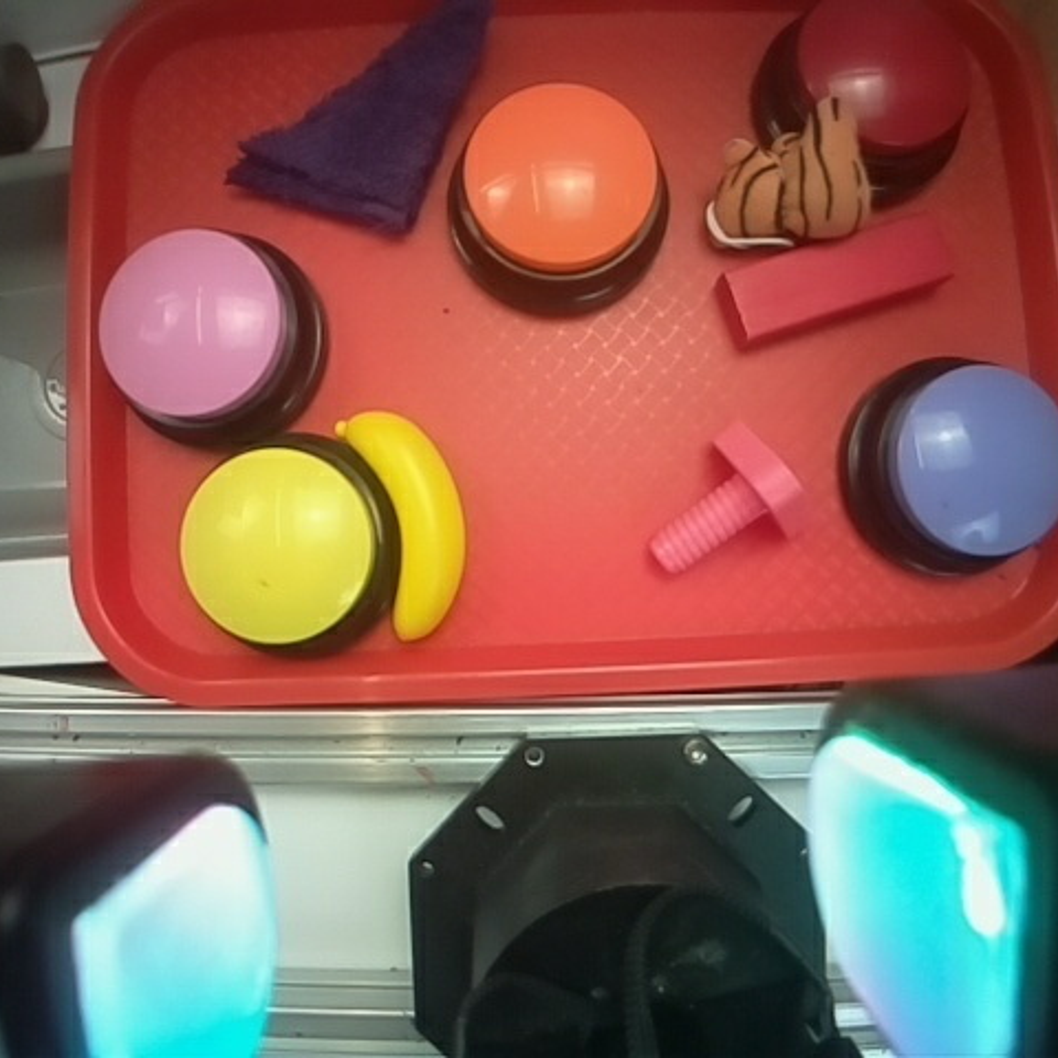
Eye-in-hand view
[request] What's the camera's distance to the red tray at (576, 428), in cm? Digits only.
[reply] 29.1
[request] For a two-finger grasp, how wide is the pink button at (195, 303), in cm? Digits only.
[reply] 6.8
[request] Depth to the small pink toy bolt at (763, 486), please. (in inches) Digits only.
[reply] 10.0
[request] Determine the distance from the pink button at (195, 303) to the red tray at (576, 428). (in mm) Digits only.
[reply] 148
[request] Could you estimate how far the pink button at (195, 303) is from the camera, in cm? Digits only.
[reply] 25.5
